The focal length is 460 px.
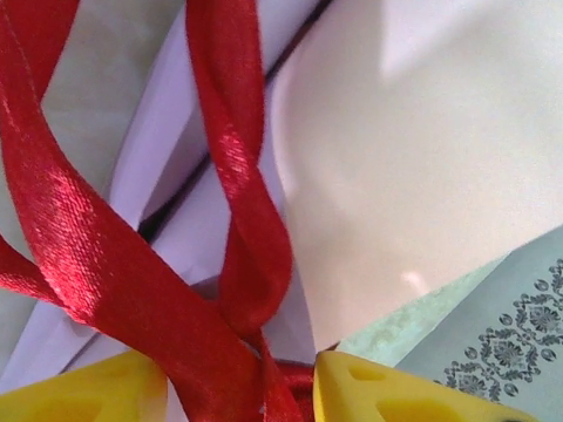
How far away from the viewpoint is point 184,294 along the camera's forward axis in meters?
0.080

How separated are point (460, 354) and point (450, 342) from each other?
1.7cm

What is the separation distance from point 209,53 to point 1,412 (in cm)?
6.7

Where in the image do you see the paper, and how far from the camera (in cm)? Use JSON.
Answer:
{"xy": [177, 117], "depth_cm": 9.3}

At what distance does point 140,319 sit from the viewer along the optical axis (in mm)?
75

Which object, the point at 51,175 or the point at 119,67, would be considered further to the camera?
the point at 119,67

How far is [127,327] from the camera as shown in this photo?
0.075 m

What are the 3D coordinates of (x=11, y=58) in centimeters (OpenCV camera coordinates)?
(-5.4, -3.1, 8.6)

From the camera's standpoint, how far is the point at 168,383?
0.093 m

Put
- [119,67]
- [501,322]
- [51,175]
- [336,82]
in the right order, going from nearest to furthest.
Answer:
[51,175] → [336,82] → [119,67] → [501,322]

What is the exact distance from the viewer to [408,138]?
0.091m

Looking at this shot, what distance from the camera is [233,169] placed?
8.6 centimetres

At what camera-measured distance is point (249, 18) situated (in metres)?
0.081

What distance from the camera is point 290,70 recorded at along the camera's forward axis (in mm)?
92

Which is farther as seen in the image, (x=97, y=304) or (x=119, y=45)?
(x=119, y=45)

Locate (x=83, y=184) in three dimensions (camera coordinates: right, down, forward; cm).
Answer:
(-3.1, -0.4, 7.0)

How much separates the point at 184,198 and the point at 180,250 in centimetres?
1.2
